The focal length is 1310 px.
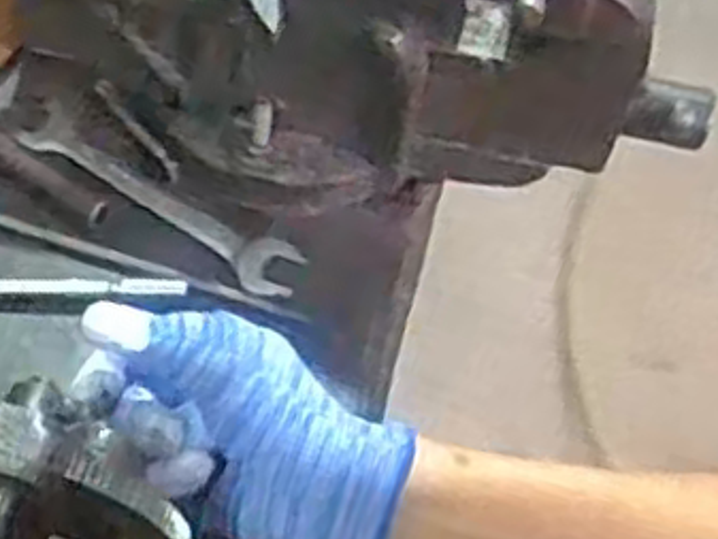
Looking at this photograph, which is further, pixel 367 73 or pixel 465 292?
pixel 465 292

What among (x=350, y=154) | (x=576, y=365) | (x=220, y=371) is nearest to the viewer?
(x=220, y=371)

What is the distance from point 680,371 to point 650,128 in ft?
2.557

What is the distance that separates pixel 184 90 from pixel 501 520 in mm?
277

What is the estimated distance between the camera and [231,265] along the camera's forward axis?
63.0 cm

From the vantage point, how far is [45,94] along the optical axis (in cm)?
69.4

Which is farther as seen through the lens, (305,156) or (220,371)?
(305,156)

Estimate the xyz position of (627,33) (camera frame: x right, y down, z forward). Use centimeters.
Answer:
(11.4, -10.2, 58.0)

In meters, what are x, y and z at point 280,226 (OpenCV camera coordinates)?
(-0.039, -0.021, 0.647)

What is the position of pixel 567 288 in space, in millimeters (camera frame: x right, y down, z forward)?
(214, 19, 1405)

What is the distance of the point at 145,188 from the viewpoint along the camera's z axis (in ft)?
2.170

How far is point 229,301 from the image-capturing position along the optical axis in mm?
615

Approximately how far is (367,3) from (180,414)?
0.684ft

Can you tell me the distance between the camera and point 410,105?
2.101 ft

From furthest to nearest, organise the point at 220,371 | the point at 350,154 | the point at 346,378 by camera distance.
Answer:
1. the point at 350,154
2. the point at 346,378
3. the point at 220,371

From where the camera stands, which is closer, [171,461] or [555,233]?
[171,461]

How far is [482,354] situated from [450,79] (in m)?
0.761

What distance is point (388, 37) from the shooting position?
60.4cm

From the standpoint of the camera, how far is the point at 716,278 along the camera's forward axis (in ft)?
4.827

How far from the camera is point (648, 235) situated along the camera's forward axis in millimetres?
1471

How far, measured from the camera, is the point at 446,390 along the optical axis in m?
1.334

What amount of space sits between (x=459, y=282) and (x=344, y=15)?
825 millimetres

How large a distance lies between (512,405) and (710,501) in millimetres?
839
